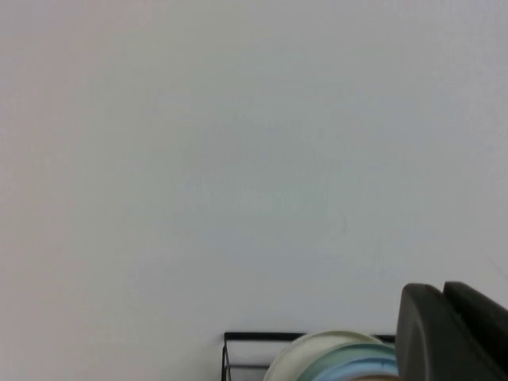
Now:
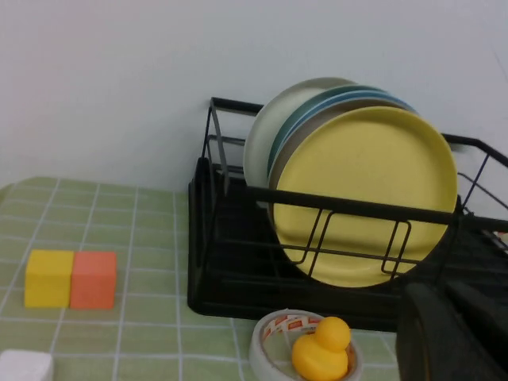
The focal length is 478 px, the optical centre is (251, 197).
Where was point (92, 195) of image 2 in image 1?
out of view
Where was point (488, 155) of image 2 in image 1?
hidden
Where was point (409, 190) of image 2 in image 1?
out of view
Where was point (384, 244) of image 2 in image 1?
out of view
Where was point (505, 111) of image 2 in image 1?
out of view
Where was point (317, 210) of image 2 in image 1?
out of view
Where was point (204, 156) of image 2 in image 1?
out of view
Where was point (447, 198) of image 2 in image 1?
out of view
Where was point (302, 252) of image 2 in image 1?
out of view
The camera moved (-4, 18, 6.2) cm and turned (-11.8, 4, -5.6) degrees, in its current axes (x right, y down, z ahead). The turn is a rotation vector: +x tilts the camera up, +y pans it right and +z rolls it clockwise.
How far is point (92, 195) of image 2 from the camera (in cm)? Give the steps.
Same point in image 1: out of view, so can't triangulate
Depth ≈ 64.0 cm
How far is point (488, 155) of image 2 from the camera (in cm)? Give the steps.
Same point in image 1: hidden, so can't triangulate
Depth ≈ 72.1 cm
